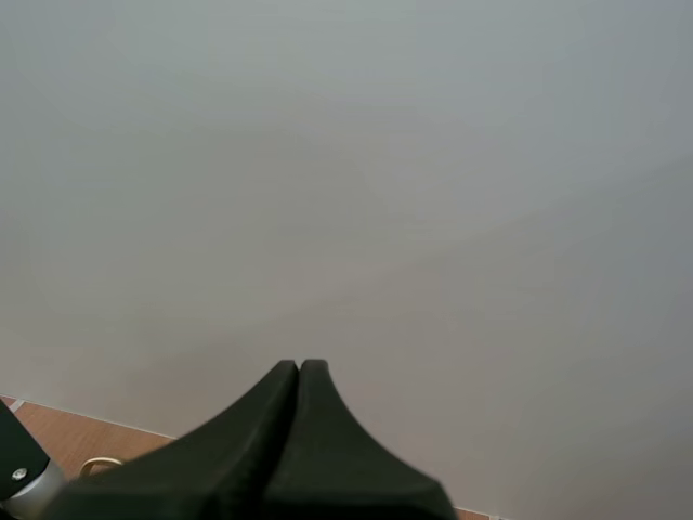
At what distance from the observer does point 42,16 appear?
303 mm

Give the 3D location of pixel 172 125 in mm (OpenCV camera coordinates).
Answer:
(-138, -109, 327)

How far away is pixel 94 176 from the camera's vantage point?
362 millimetres

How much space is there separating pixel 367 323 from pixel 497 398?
149mm

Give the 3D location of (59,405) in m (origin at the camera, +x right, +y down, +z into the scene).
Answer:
(-0.376, 0.184, 0.539)

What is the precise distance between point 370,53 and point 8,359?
55.5 cm

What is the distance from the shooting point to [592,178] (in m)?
0.293

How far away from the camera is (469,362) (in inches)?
15.41

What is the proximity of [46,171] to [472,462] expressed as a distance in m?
0.510

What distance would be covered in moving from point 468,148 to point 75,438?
0.557 meters

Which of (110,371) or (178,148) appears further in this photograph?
(110,371)

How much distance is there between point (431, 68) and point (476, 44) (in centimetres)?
3.1

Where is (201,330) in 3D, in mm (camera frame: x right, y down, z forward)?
(-152, 69, 431)

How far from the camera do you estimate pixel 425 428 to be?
443mm

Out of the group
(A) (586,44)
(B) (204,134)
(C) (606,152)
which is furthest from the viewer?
(B) (204,134)

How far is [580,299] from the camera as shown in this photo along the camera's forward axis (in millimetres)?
340

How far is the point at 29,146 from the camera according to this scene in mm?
358

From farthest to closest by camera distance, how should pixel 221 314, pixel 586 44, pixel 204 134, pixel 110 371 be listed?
pixel 110 371
pixel 221 314
pixel 204 134
pixel 586 44

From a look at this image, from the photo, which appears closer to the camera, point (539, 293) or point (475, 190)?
point (475, 190)

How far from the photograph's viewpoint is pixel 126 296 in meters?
0.425

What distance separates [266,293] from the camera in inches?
15.44

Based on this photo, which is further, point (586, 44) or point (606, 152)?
point (606, 152)

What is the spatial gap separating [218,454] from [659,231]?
0.348m
